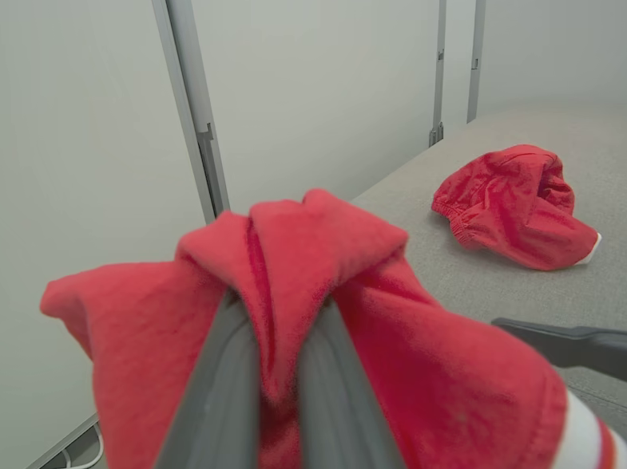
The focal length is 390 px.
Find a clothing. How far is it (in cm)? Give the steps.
Position in the image: (505, 199)
Edge pixels: (481, 156), (540, 269)
Span in the image = √((540 − 481)² + (269 − 156)²) = 127 px
True span ≈ 15.5 cm
Distance = focal length × true span ÷ span in the image = 390 × 15.5 ÷ 127 = 47.6 cm
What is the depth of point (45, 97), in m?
0.538
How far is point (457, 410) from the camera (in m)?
0.083
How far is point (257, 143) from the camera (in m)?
0.871
